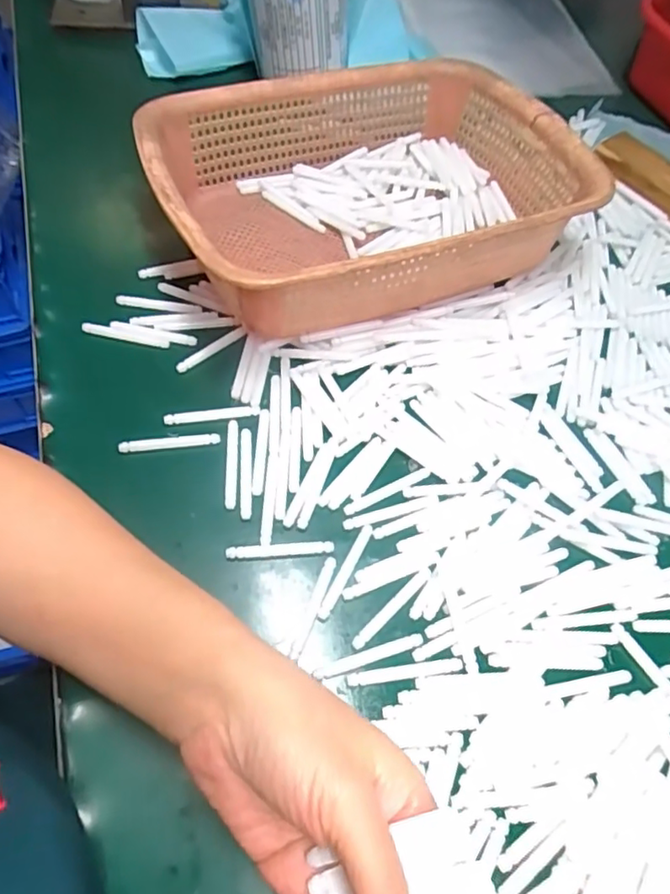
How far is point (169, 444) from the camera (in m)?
0.352
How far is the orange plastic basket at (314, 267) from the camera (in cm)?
43.2
